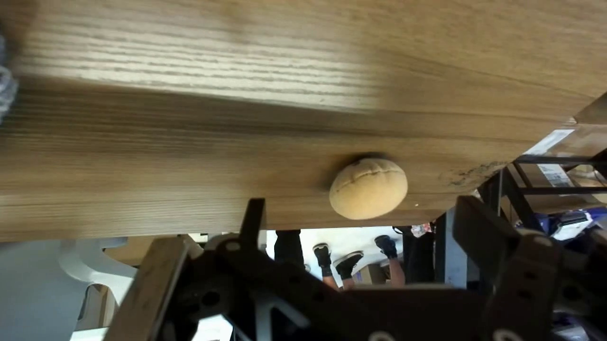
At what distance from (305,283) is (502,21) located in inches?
5.41

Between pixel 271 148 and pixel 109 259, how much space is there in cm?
40.3

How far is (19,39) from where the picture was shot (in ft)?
0.401

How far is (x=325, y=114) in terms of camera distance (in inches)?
6.97

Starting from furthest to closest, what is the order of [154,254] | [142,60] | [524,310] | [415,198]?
[415,198] > [142,60] > [154,254] > [524,310]

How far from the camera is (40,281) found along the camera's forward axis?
426 millimetres

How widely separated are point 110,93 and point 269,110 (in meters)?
0.069

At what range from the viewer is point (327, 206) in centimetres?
26.2

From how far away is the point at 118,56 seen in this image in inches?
5.27

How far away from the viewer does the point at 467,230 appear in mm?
147

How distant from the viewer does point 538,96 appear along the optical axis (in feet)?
0.633

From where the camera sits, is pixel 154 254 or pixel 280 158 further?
pixel 280 158

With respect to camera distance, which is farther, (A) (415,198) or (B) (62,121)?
(A) (415,198)

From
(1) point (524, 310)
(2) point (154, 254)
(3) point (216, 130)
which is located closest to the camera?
(1) point (524, 310)

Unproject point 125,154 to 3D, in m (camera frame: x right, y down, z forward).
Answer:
(-0.092, -0.009, 0.181)

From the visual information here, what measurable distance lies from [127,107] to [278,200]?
0.117 meters

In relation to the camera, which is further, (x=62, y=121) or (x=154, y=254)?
(x=62, y=121)

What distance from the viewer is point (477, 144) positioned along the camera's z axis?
22.3cm

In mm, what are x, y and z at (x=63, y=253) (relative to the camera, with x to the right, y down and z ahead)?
(-309, 106, 449)

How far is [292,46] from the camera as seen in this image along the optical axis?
0.141 metres

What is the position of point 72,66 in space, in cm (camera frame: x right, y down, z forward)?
(-8.9, -4.1, 13.5)

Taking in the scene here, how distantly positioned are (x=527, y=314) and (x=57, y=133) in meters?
0.191

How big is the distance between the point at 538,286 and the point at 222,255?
0.086m
